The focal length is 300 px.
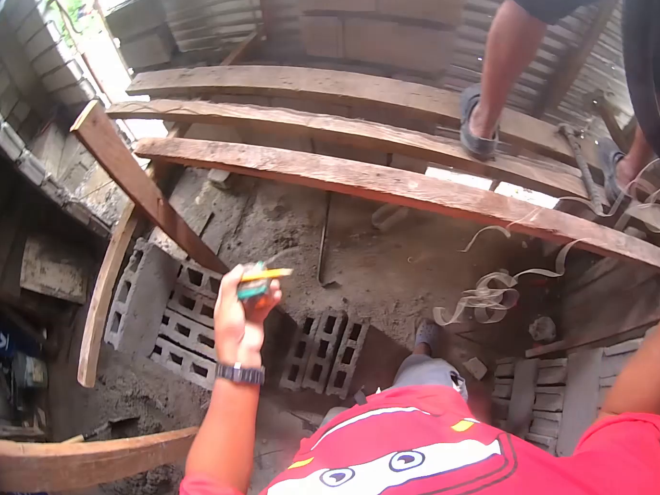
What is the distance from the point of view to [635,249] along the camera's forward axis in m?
0.49

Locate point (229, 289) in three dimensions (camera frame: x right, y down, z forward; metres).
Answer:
(-0.148, 0.062, 0.413)

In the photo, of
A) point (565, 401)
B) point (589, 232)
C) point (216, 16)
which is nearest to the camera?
point (589, 232)

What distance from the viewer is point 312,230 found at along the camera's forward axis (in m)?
1.72

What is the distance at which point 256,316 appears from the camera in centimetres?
43.8

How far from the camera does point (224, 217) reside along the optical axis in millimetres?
1804

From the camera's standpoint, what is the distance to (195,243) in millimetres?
1040

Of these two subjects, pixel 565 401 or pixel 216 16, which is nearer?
pixel 565 401

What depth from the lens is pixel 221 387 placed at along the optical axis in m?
0.36

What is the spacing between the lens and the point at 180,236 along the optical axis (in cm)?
95.5

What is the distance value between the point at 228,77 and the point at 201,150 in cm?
33.3

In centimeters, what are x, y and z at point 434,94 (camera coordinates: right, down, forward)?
(29.5, -44.8, 73.9)

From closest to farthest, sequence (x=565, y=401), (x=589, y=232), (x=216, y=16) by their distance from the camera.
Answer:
(x=589, y=232)
(x=565, y=401)
(x=216, y=16)

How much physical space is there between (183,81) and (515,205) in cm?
118.0

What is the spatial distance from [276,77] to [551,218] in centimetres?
88.6

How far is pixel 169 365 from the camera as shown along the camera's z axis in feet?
3.06

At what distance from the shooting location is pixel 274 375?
4.465ft

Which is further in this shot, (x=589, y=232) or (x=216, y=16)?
(x=216, y=16)

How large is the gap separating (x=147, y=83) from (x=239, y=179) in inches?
36.69

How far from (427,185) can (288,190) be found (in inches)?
50.03

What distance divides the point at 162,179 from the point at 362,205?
1368 millimetres

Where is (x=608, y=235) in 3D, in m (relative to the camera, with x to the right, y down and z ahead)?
(0.722, -0.025, 0.512)

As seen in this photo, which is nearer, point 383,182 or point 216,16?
point 383,182
